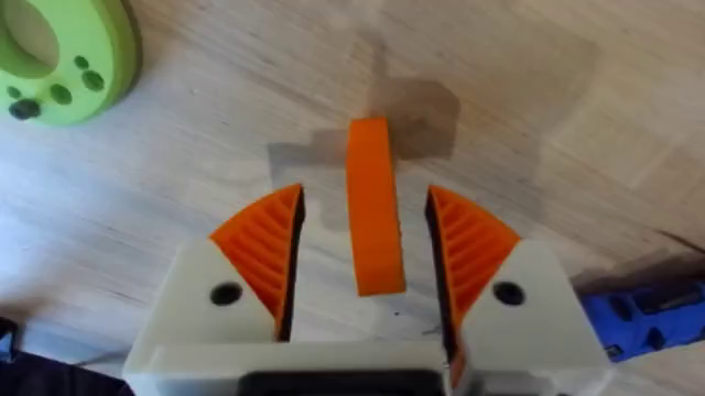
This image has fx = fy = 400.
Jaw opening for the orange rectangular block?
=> 19 millimetres
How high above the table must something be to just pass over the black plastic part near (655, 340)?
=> 41 millimetres
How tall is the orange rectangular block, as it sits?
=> 90 millimetres
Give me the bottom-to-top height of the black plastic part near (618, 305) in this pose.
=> 30 millimetres
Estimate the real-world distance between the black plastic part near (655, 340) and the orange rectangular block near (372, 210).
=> 214 millimetres
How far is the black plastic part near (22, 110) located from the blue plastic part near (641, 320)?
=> 352 millimetres
